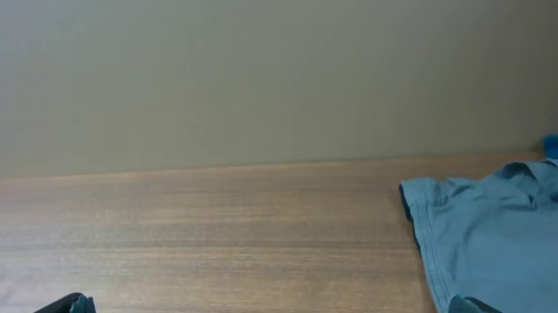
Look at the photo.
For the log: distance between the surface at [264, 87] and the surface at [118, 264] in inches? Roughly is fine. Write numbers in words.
thirteen inches
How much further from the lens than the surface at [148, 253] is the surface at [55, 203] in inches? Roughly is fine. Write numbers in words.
six inches
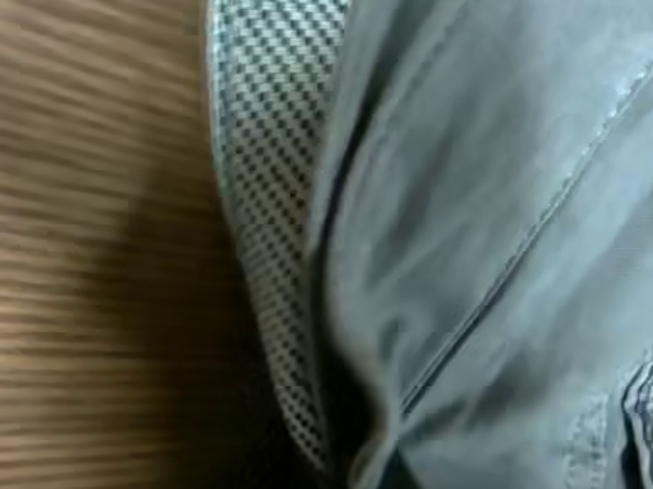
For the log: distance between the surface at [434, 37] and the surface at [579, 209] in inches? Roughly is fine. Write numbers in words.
two inches
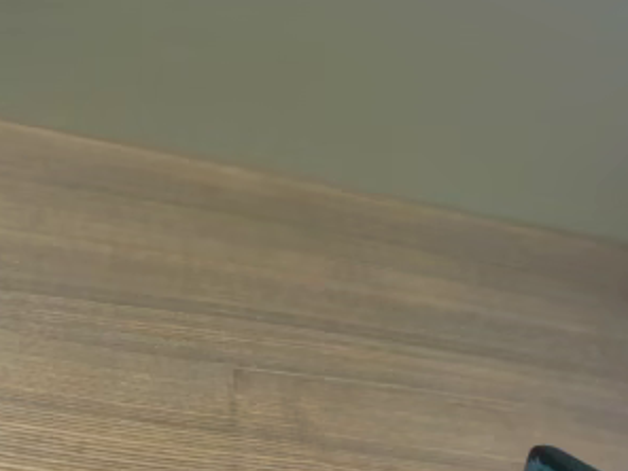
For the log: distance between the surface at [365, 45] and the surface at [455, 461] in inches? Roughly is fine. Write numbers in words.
fourteen inches
